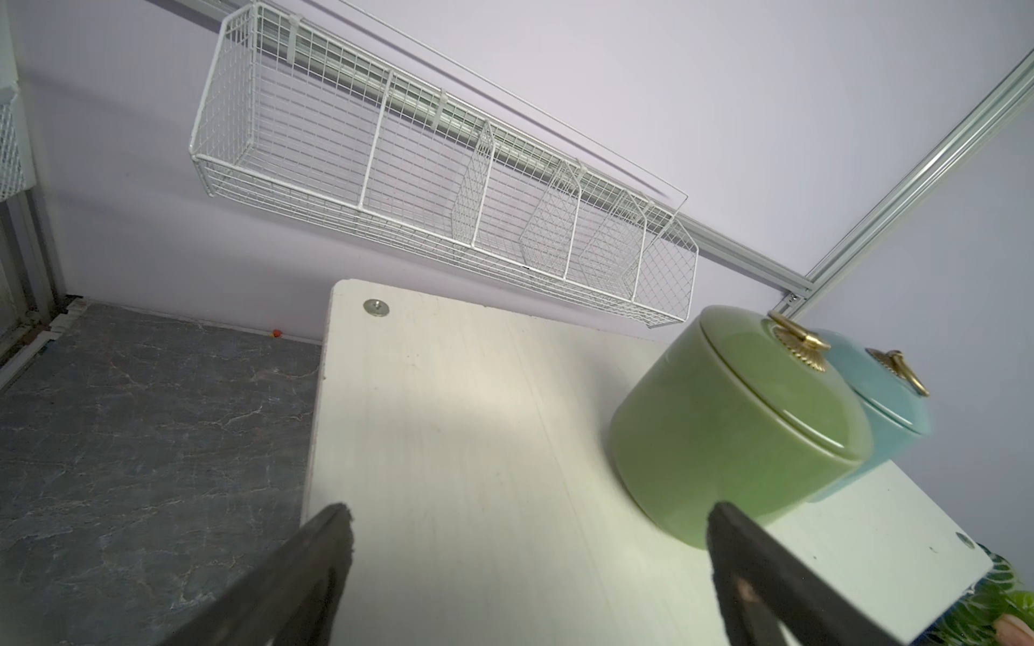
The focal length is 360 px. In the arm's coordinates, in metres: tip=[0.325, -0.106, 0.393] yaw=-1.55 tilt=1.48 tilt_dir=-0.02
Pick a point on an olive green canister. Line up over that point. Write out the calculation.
Olive green canister: at (739, 420)
Spot straight below the gripper: (470, 585)
Error right in the image ≈ 0.074 m
Error up in the image ≈ 0.040 m
Image right, in the arm's axes = (cos(yaw), sin(yaw)) = (cos(-1.55), sin(-1.55)) = (0.021, -1.000)
Image up, in the arm's axes = (-sin(yaw), cos(yaw)) = (1.000, 0.021)
Move = error right × image right + error up × image up = 0.074 × (0.021, -1.000) + 0.040 × (1.000, 0.021) = (0.042, -0.073) m
New position = tip + move = (0.325, -0.106) + (0.042, -0.073) = (0.367, -0.179) m
Distance to move = √(0.042² + (-0.073)²) = 0.084 m
Lined up before the move (within 0.02 m)? 0.084 ≥ 0.02, so no
